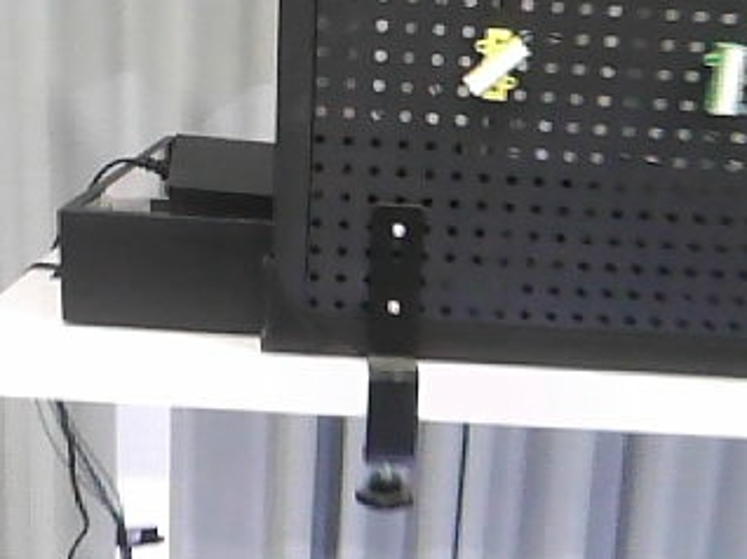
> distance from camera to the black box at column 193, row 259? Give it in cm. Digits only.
71.0
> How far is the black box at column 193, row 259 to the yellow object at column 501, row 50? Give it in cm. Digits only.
22.4
